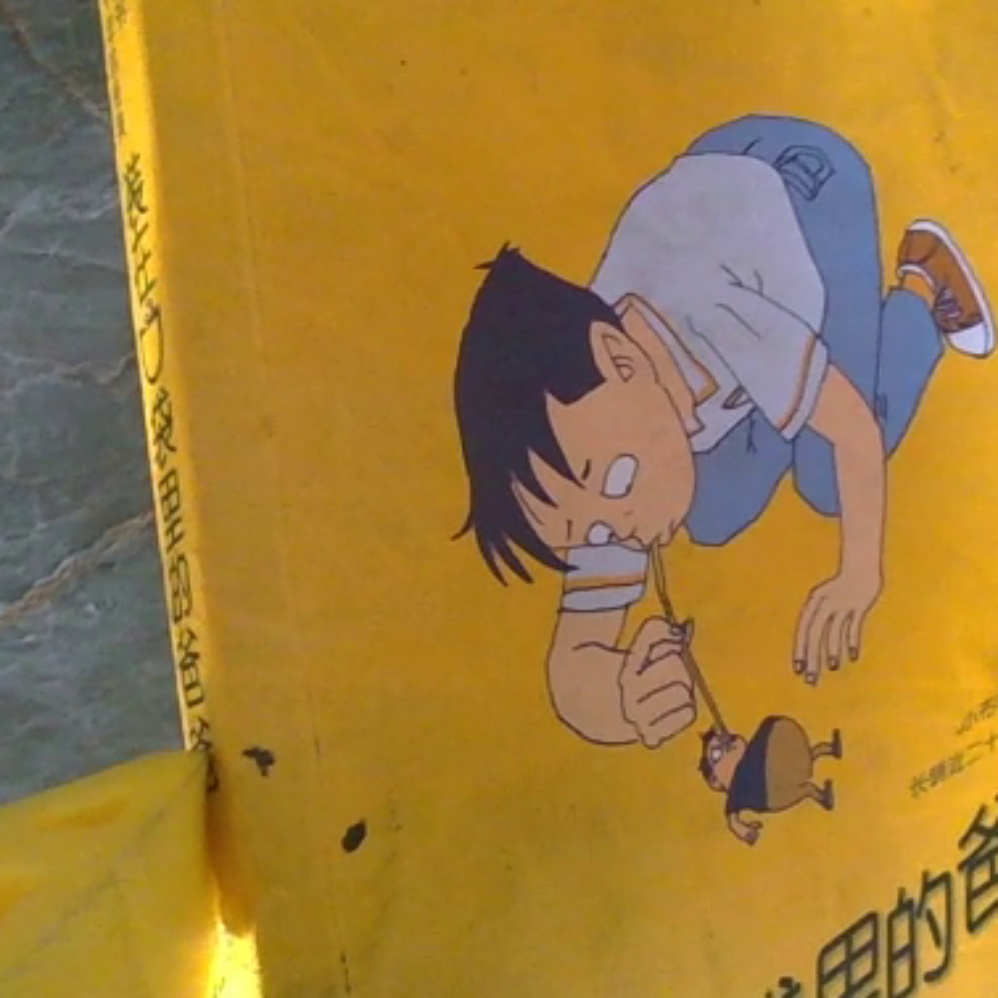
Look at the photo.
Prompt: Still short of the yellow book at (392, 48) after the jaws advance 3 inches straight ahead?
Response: no

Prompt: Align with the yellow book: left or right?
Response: left

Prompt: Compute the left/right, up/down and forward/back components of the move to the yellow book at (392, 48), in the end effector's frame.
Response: left 1.1 inches / up 2.4 inches / forward 1.6 inches

